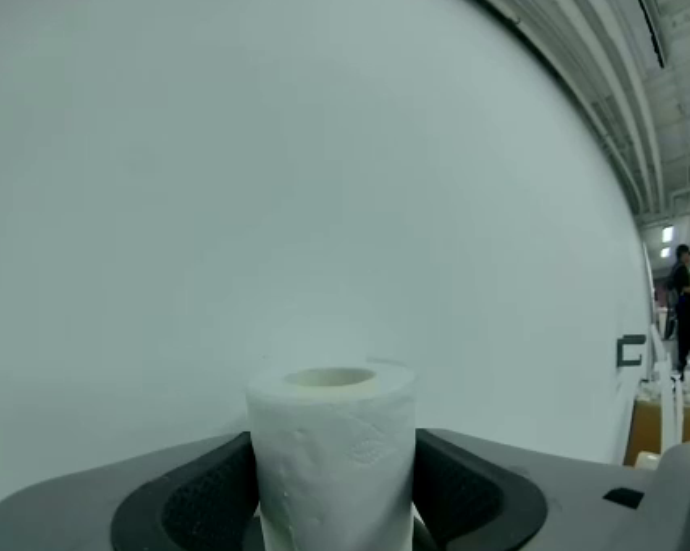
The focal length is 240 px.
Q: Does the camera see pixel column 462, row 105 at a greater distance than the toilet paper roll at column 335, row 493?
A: Yes
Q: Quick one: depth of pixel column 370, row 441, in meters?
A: Approx. 0.057 m
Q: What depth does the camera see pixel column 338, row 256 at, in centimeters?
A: Approx. 12.7 cm
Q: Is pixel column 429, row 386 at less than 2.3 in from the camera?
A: No
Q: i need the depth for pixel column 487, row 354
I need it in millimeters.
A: Approx. 158 mm
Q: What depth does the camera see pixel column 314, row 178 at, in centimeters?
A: Approx. 13.0 cm
